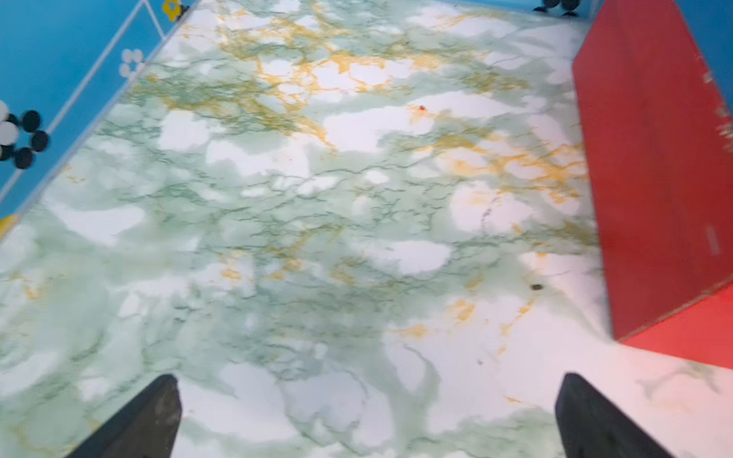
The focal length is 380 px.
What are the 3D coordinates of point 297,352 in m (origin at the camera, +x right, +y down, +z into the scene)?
(-0.040, 0.065, 0.234)

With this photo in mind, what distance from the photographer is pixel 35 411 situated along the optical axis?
0.21 m

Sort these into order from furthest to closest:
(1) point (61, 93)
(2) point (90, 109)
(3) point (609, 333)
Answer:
(2) point (90, 109), (1) point (61, 93), (3) point (609, 333)

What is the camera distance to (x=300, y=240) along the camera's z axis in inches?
10.50

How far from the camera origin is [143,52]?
38.5cm

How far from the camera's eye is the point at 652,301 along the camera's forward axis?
0.21 meters

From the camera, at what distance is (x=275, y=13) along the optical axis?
391mm

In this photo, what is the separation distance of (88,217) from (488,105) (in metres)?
0.33

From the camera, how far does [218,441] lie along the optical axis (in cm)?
21.2

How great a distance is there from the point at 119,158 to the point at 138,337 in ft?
0.45

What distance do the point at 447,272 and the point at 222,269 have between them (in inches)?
5.81

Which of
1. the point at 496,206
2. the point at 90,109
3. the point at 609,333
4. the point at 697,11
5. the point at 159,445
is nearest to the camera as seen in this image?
the point at 159,445

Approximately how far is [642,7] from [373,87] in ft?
0.66

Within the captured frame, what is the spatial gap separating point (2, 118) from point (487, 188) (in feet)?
1.21

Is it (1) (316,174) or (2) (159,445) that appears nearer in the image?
(2) (159,445)

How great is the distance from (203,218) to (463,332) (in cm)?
18.7

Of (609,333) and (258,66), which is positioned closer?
(609,333)

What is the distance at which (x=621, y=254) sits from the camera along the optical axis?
24.4 cm

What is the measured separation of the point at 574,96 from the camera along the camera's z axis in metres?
0.35

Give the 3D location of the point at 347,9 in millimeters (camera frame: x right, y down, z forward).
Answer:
(-21, -228, 400)

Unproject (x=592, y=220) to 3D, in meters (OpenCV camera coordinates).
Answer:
(0.164, -0.007, 0.284)

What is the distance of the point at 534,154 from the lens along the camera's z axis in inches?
12.26

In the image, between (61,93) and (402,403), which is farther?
(61,93)
